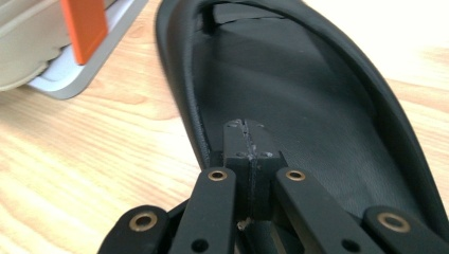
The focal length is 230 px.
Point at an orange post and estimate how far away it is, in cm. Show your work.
Location: (85, 16)
Edges: (69, 32), (107, 26)
Size in the image = √((107 − 69)² + (32 − 26)²) = 38 px
Actual size ≈ 3.1 cm
Depth = focal length × actual size / size in the image = 230 × 3.1 / 38 = 18.8 cm
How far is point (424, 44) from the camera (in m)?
0.156
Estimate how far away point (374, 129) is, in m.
0.126
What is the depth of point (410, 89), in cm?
14.5
